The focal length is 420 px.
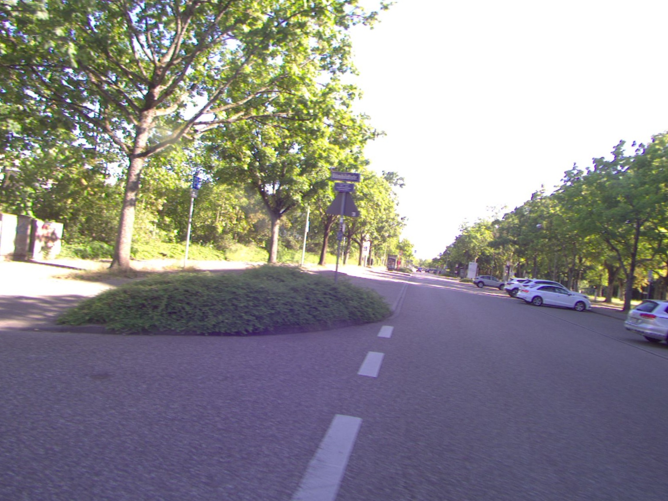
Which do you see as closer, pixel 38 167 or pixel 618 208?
pixel 38 167

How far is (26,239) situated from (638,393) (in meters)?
13.2

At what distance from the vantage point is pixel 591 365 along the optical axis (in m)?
8.37

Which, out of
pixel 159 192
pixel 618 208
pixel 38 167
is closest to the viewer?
pixel 38 167

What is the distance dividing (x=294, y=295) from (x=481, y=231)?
210ft

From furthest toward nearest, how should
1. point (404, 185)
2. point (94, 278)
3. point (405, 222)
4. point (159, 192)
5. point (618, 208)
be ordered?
point (405, 222)
point (404, 185)
point (618, 208)
point (159, 192)
point (94, 278)

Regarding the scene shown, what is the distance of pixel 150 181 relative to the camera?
695 inches

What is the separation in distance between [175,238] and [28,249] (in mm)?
9239

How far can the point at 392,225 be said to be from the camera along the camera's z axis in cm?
4551

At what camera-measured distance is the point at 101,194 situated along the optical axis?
14.9 meters

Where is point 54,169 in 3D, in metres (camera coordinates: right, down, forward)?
(-7.94, -2.22, 12.51)

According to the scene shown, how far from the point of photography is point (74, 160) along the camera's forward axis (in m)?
12.0

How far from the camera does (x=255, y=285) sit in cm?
807

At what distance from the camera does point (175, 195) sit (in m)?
20.3

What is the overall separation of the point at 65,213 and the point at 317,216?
25.6m

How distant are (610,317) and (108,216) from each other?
1020 inches

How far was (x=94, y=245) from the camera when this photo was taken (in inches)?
532

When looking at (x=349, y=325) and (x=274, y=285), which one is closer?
(x=274, y=285)

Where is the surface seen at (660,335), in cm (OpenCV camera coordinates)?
(1023, 257, 1287)

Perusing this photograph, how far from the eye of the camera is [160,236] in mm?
19402

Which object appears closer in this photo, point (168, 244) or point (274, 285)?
point (274, 285)

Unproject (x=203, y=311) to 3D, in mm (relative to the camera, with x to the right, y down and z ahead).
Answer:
(-2165, 972, 7133)

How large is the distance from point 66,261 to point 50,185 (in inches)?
161
